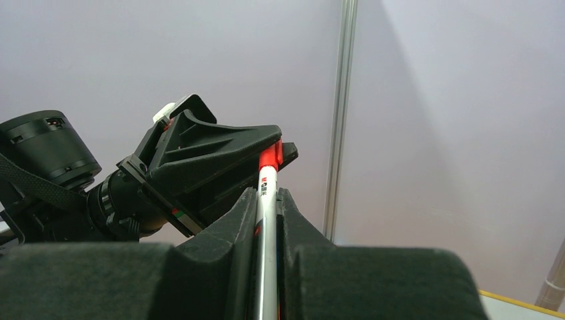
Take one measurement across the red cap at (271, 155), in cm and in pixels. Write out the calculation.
True size ≈ 1.4 cm
Edge pixels: (260, 155), (282, 155)
Size in pixels = 282 - 260 = 22 px
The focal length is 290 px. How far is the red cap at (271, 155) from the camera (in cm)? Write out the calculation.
Depth = focal length · true size / size in pixels = 290 · 1.4 / 22 = 18.5 cm
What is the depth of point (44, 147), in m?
0.215
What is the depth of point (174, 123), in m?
0.231
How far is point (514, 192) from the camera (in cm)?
57.9
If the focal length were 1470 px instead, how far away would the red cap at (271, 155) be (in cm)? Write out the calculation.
Depth = focal length · true size / size in pixels = 1470 · 1.4 / 22 = 93.5 cm
